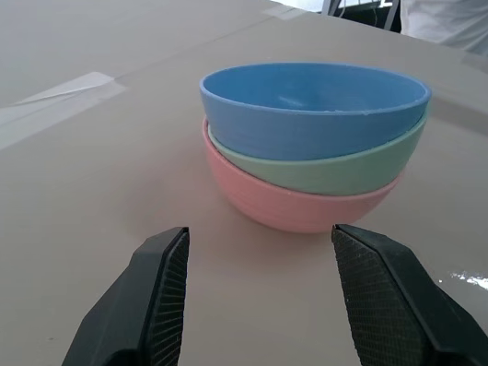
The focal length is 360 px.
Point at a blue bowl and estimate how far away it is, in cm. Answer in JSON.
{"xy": [274, 112], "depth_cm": 17.9}
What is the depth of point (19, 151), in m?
0.299
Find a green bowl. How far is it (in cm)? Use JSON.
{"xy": [364, 171], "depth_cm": 19.7}
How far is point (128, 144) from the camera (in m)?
0.318
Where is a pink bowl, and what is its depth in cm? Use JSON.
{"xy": [280, 208], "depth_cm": 21.5}
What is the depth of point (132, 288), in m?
0.068
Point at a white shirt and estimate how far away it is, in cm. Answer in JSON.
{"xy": [474, 17], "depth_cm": 91.7}
